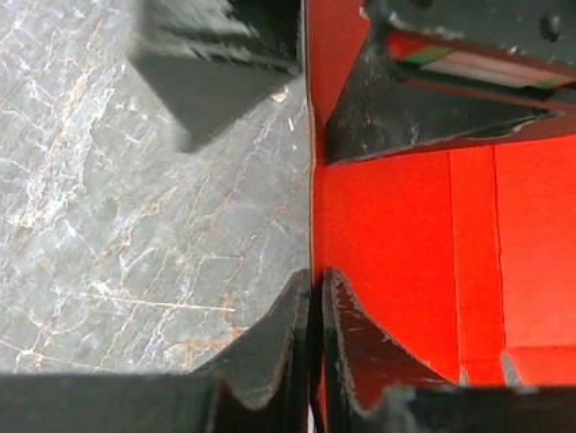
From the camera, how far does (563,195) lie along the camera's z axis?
222 mm

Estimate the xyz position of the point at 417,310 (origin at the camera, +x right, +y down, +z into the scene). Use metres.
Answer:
(0.052, 0.037, 0.209)

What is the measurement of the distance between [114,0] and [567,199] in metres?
0.28

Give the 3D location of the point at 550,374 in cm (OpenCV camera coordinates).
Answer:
(11.0, 6.6, 21.3)

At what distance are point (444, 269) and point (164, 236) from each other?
0.508 ft

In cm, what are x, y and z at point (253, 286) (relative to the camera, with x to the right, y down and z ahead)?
(-1.8, 3.6, 27.7)

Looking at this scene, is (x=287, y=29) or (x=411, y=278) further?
(x=411, y=278)

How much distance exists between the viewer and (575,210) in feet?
0.72

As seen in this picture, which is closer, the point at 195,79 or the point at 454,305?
the point at 195,79

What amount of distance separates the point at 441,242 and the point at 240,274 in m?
0.11

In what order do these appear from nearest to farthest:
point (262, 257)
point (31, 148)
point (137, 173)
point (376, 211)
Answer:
1. point (376, 211)
2. point (262, 257)
3. point (137, 173)
4. point (31, 148)

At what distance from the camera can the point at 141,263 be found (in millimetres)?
297

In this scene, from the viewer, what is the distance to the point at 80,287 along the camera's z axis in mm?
306

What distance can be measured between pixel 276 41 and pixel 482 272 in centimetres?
18.0

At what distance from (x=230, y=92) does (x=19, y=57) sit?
12.67 inches

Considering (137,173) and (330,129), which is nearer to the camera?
(330,129)

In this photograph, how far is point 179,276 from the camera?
0.950ft

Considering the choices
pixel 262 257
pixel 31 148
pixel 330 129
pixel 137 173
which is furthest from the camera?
pixel 31 148

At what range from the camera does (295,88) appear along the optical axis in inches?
11.35

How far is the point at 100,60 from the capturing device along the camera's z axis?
1.076 feet

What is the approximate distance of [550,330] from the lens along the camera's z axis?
216mm

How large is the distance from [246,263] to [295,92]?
9.5 centimetres

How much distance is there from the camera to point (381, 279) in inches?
8.02
